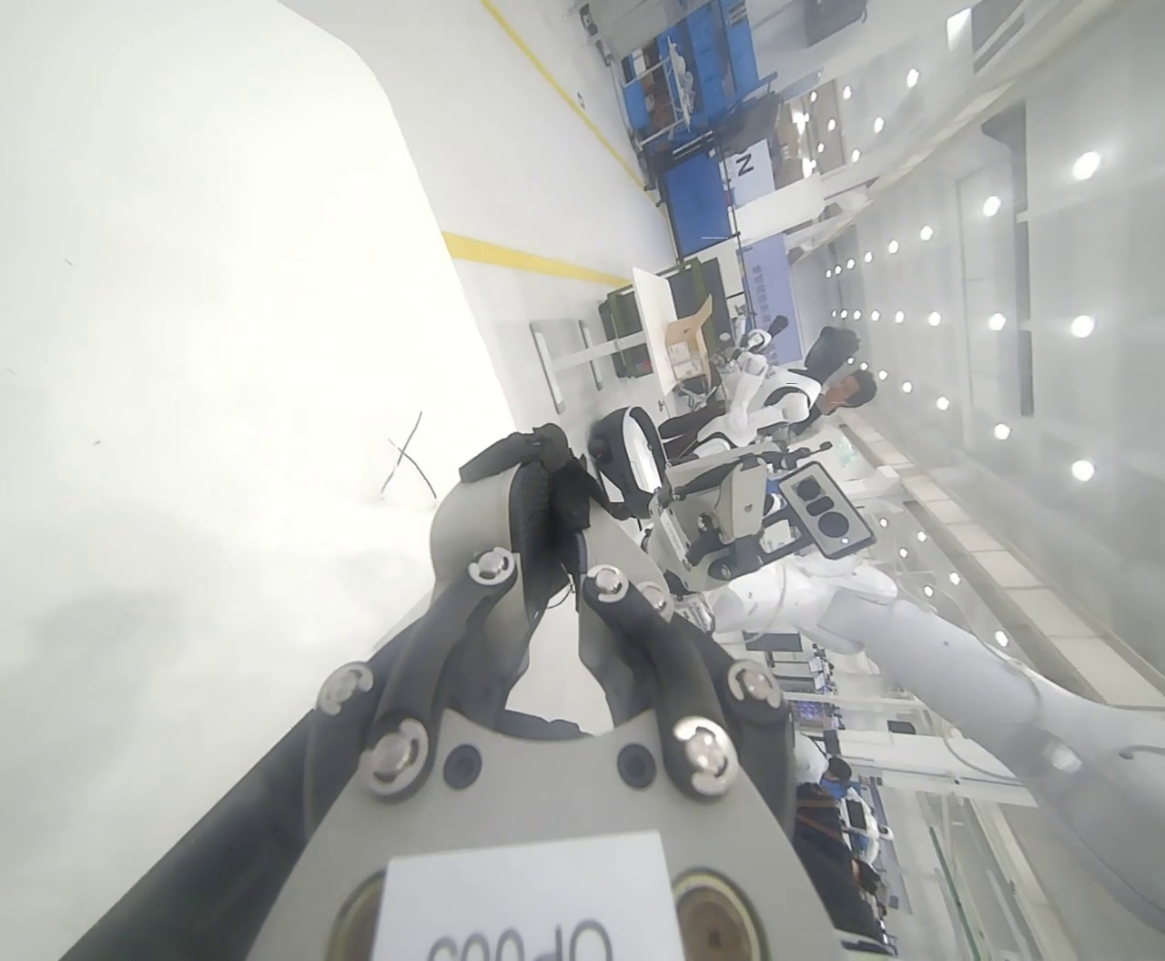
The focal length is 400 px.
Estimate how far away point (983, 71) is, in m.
3.894
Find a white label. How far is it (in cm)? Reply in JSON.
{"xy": [522, 897], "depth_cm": 4.7}
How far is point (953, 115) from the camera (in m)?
4.289
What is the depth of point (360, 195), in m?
0.451
